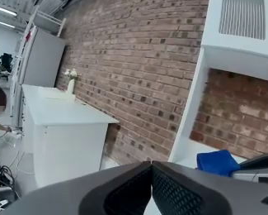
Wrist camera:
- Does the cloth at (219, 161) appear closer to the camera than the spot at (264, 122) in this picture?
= Yes.
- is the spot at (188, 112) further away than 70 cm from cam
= No.
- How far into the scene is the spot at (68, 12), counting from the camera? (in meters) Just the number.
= 2.174
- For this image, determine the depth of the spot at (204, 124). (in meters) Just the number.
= 0.669
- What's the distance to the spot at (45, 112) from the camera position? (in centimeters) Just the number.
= 72.7
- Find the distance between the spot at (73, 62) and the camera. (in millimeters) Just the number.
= 1663
